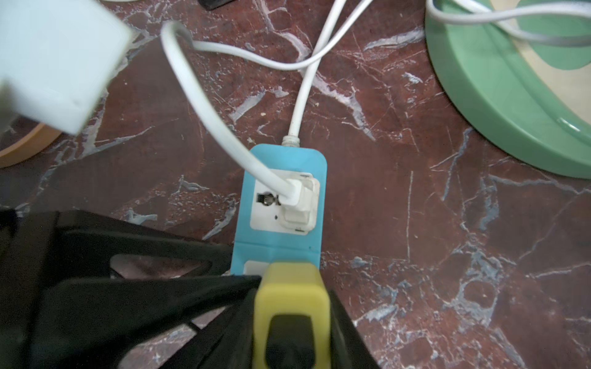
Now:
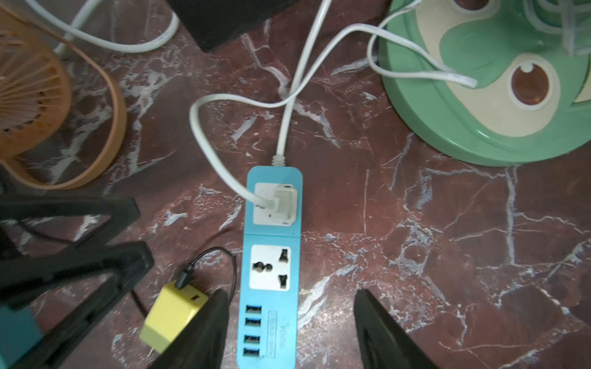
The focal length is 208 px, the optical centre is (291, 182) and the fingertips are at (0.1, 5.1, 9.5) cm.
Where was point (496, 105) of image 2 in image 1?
out of view
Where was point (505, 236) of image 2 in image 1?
out of view
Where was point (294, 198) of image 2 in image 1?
[315, 194]
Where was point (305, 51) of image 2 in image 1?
[333, 12]
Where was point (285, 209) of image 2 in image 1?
[305, 203]
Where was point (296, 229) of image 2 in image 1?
[314, 241]
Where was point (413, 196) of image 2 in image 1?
[474, 211]
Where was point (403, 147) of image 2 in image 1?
[459, 146]
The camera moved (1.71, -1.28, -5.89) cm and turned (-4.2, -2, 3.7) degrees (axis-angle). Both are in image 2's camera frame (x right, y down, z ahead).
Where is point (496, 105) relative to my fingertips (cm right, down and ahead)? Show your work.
Same point in image 1: out of view, so can't triangulate
Depth ≈ 17.9 cm
Right of the camera ≈ 17.8 cm
Down from the camera ≈ -6.2 cm
From the fingertips = (right, down, depth) − fingertips = (17.8, -6.2, 17.9) − (0.1, 5.1, 9.5) = (17.7, -11.3, 8.4) cm
Would the fingertips close on that exact spot? no
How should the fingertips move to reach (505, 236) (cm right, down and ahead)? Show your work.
Same point in image 1: out of view, so can't triangulate
Depth ≈ 19.5 cm
Right of the camera ≈ 20.3 cm
Down from the camera ≈ 4.8 cm
From the fingertips = (right, down, depth) − fingertips = (20.3, 4.8, 19.5) − (0.1, 5.1, 9.5) = (20.2, -0.3, 10.0) cm
Would the fingertips close on that exact spot? no
